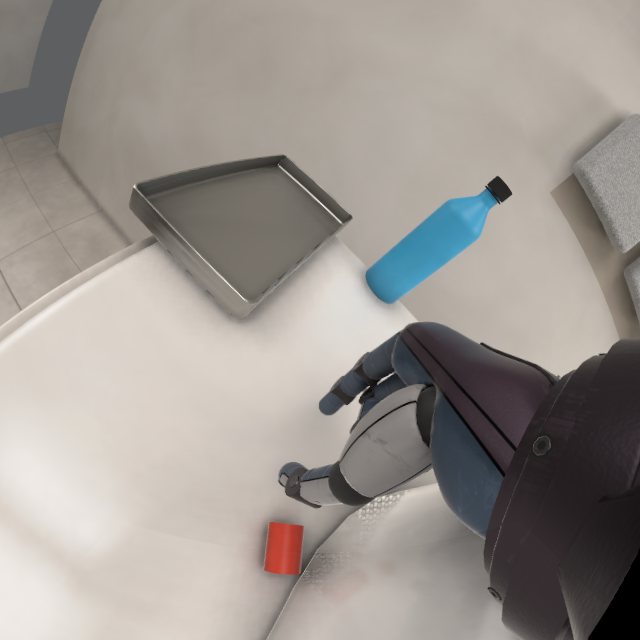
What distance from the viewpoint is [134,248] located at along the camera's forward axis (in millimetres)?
229

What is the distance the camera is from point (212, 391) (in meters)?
0.184

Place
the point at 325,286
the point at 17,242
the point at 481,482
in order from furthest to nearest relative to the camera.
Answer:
the point at 17,242 → the point at 325,286 → the point at 481,482

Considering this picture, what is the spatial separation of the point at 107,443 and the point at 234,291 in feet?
0.442

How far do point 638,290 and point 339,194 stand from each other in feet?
2.692

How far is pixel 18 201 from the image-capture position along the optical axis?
2.525 ft

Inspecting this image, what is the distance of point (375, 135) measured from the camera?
0.593m

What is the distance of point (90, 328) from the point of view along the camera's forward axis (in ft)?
0.485

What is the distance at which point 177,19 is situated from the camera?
0.511 metres

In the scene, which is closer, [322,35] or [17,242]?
[322,35]

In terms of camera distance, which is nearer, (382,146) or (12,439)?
(12,439)

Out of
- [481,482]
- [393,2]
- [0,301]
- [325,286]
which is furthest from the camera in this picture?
[0,301]

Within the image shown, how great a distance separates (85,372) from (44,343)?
0.034 metres

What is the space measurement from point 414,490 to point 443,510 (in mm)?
68

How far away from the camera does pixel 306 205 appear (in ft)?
1.315

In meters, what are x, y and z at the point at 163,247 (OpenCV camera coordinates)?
(-0.129, -0.060, 0.216)

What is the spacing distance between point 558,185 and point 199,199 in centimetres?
73.0

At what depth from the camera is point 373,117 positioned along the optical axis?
569mm

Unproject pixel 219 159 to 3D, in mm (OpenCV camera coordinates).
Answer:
(-301, -480, 762)

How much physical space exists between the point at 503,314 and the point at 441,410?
0.793 m

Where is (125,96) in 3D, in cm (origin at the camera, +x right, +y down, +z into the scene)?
(-73.6, -84.6, 72.0)

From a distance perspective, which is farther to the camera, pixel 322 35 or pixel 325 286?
pixel 322 35

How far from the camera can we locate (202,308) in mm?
213
